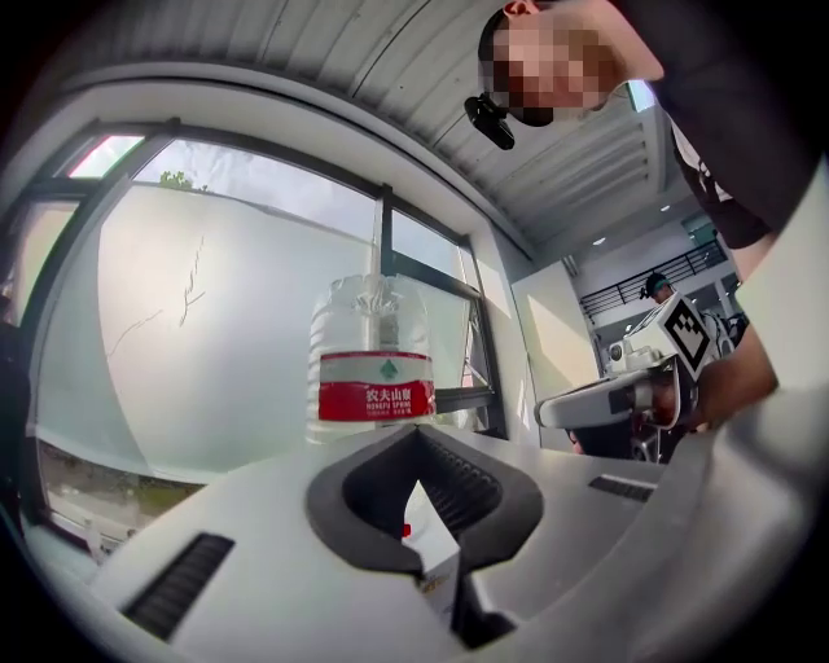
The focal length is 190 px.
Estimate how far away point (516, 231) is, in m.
1.869
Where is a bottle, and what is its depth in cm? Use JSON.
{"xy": [369, 367], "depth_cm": 27.3}
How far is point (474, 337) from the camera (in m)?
1.520
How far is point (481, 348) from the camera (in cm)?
145.7
